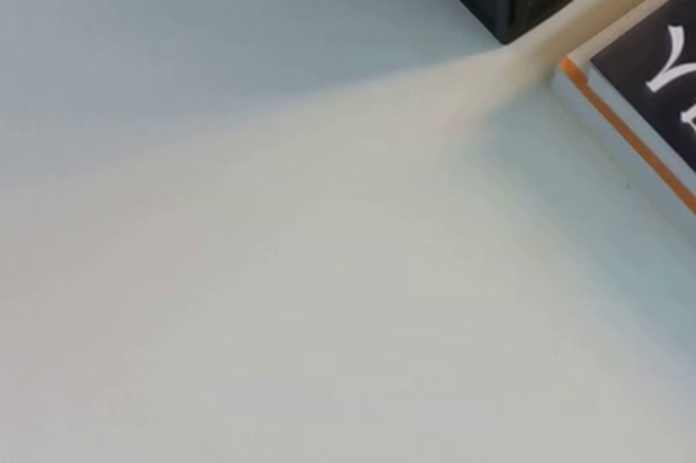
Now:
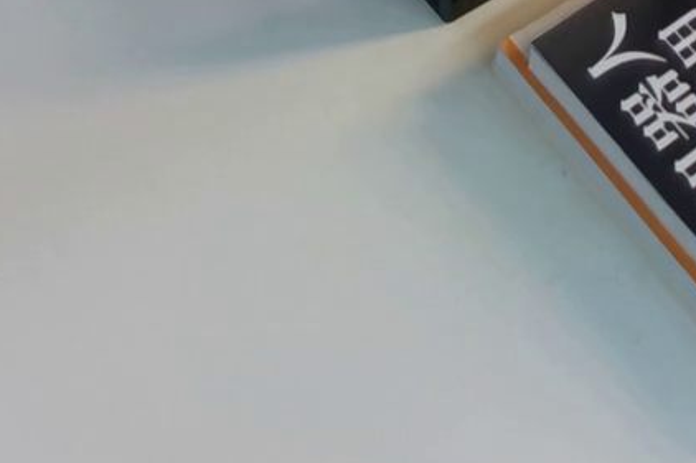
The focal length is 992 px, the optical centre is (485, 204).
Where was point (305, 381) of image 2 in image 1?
[383, 402]
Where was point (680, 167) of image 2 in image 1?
out of view
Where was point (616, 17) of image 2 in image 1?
[672, 30]
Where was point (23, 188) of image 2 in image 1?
[109, 226]
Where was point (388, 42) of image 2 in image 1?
[448, 66]
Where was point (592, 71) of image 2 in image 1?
[651, 85]
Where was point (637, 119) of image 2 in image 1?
out of view
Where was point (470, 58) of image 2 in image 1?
[530, 78]
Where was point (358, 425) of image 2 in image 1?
[436, 444]
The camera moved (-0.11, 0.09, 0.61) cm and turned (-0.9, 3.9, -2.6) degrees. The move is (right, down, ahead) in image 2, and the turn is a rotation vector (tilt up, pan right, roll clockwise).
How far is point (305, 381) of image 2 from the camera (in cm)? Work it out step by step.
Same point in image 1: (383, 402)
Lens distortion: small
Corrected for the turn = (383, 402) rotated by (0.9, -3.9, 2.6) degrees = (306, 381)
Shift in x = 306 - 305 = 1 px, too small to triangulate
Depth ~ 39.9 cm
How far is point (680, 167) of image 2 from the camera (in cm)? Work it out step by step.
Same point in image 1: out of view, so can't triangulate
Depth ~ 39.8 cm
